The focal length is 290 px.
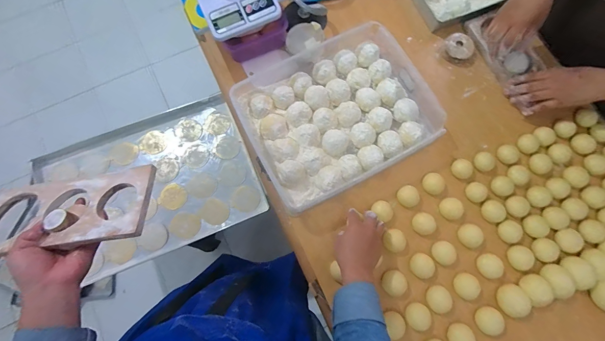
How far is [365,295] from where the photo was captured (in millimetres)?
414

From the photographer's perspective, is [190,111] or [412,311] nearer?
[412,311]

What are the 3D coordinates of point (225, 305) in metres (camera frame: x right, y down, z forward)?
(-0.117, 0.204, 0.433)

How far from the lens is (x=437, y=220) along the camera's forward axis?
1.875 feet

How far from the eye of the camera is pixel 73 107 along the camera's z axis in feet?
5.04

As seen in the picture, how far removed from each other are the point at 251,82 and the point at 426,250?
19.23 inches

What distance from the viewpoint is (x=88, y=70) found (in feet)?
5.62

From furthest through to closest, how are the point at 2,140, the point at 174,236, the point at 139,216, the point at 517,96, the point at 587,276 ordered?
the point at 2,140 → the point at 174,236 → the point at 517,96 → the point at 587,276 → the point at 139,216

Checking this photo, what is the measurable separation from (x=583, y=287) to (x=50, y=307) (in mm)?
839

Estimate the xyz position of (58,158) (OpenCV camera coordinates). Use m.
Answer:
(-0.738, -0.037, 0.870)

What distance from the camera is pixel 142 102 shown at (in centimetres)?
164.5

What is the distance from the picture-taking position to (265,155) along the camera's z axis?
59.0 cm

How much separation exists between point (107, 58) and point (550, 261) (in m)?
2.23

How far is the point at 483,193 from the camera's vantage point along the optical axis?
566mm

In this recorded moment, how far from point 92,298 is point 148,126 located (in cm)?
80.3

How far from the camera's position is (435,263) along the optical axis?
54.9 cm

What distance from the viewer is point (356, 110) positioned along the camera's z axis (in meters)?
0.60

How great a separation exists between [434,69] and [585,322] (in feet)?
1.88

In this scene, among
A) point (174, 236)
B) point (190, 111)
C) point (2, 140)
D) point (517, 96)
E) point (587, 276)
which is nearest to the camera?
point (587, 276)

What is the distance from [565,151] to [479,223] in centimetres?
23.9

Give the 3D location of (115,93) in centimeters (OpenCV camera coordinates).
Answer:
(-102.7, -42.4, 157.1)

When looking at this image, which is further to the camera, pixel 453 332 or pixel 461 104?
pixel 461 104

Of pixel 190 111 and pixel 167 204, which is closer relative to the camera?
pixel 167 204
